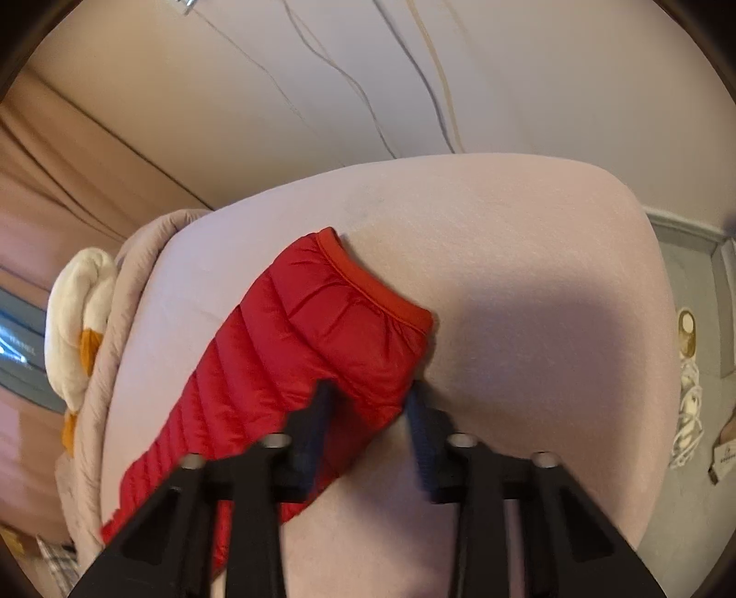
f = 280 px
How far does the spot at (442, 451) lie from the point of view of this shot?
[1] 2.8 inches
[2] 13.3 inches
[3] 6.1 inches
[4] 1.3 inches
[1] 2.8 inches
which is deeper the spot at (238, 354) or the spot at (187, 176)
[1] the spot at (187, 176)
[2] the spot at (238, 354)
[1] the spot at (187, 176)
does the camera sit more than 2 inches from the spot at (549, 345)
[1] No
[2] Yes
[2] Yes
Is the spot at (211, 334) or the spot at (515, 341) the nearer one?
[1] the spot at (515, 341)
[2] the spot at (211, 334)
[1] the spot at (515, 341)
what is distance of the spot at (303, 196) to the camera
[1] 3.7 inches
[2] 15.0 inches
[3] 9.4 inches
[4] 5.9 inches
[3] 9.4 inches
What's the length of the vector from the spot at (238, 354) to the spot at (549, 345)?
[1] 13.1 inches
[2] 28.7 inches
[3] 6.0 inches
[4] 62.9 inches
[3] 6.0 inches
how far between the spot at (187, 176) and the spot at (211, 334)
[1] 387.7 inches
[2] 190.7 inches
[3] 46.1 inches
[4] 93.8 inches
[3] 46.1 inches
